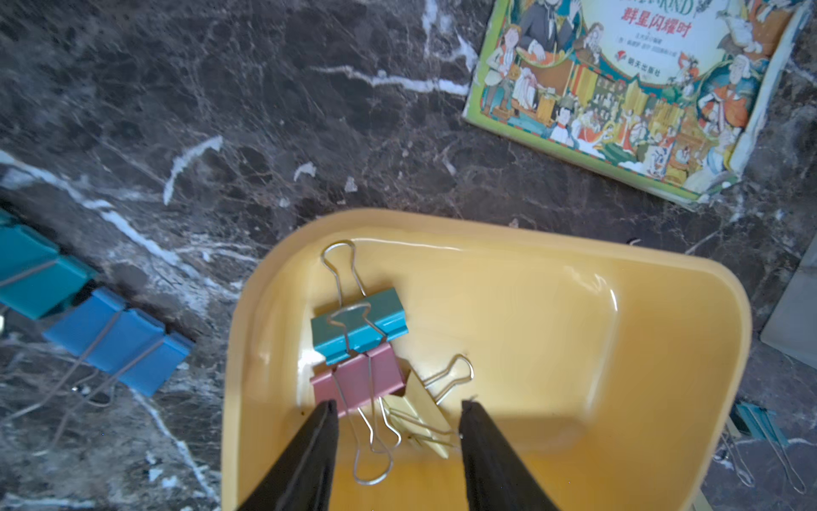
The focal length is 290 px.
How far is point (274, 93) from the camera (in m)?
0.143
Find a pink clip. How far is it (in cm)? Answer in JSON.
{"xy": [353, 377], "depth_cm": 16.4}
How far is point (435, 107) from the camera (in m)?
0.158
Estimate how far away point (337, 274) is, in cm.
16.2
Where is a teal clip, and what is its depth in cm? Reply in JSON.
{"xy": [350, 328], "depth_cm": 15.1}
